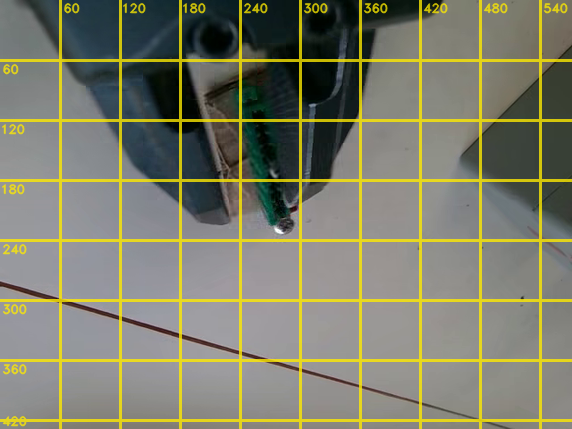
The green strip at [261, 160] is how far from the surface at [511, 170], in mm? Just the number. 85
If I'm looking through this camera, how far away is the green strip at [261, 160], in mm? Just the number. 102
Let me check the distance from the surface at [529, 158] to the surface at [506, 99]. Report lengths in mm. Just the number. 29
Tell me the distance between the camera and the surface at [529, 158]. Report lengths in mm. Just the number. 114
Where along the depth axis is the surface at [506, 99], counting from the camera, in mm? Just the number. 129
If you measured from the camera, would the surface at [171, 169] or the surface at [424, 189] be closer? surface at [171, 169]
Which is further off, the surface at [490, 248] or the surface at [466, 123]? surface at [490, 248]
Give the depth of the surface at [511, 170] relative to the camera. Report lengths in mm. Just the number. 117
